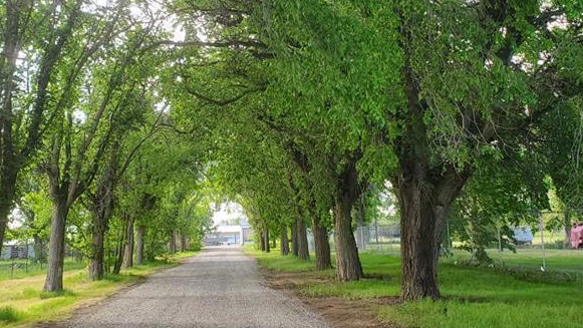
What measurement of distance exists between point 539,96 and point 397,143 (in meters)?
3.39

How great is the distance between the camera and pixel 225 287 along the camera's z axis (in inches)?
827

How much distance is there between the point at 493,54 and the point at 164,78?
918cm

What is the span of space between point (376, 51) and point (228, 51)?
26.8 feet

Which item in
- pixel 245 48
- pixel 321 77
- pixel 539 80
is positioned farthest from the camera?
pixel 245 48

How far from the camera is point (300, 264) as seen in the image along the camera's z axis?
1255 inches

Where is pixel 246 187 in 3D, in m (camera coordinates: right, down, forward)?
(-2.38, 1.18, 31.75)

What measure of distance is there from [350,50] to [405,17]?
2.54 metres

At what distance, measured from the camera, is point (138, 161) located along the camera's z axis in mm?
27439

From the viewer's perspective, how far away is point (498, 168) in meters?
14.1

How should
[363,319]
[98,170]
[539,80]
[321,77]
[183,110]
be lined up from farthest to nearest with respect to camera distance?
[98,170] → [183,110] → [363,319] → [539,80] → [321,77]

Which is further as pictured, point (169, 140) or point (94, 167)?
point (169, 140)

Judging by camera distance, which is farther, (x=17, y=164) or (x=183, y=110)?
(x=183, y=110)

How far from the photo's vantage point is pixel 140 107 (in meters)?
19.1

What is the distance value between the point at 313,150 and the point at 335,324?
28.6 ft

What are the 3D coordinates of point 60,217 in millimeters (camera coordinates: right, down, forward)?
(-7252, 1666, 18812)

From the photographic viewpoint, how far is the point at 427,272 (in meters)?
13.5

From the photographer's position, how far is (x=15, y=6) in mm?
12094

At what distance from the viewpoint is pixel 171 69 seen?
50.5 feet

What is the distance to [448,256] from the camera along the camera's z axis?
98.3 feet

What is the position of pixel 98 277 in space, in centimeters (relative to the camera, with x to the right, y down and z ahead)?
(-789, 462, 2479)

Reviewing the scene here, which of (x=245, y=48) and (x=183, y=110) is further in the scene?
(x=183, y=110)

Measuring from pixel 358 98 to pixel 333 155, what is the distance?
11.8m
